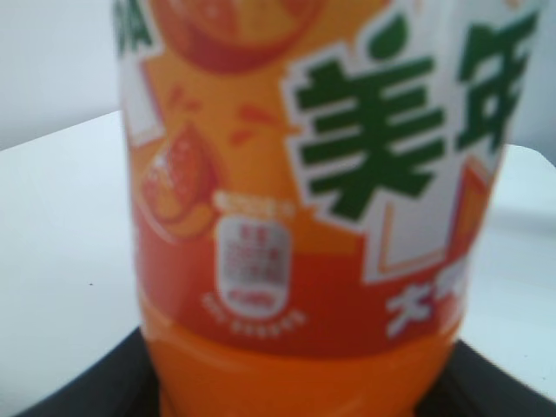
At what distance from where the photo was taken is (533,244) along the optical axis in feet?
0.992

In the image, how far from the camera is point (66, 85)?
0.581m

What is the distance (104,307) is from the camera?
21.0 cm

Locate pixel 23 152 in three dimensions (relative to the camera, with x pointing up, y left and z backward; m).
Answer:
(0.037, 0.228, -0.386)

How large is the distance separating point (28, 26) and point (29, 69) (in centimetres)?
5.0

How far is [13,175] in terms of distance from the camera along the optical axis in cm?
33.9

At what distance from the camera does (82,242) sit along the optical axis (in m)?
0.260

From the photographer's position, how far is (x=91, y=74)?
0.616 metres

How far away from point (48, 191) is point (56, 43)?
0.326 metres

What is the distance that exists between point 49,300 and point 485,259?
0.840 ft

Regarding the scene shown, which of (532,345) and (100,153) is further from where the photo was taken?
(100,153)

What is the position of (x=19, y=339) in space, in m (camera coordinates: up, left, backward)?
(-0.063, 0.112, -0.187)

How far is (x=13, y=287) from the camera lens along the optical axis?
21.8cm

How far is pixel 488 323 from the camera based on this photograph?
223mm

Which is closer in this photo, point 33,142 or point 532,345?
point 532,345

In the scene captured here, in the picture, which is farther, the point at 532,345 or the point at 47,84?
the point at 47,84
